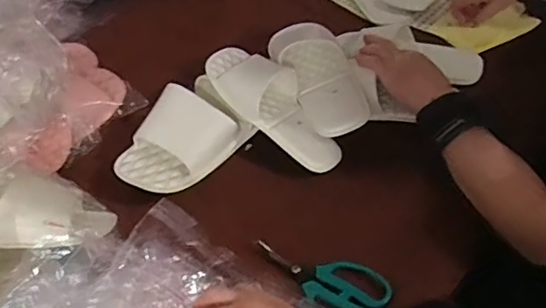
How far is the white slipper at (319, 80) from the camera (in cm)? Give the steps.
Edge pixels: (289, 26), (353, 130)
Physical size across the line of sight ≈ 17.7 cm
Size in the image = √((353 − 289)² + (130 − 26)²) = 122 px
Focal length ≈ 540 px
Depth = focal length × physical size ÷ size in the image = 540 × 17.7 ÷ 122 = 78.3 cm
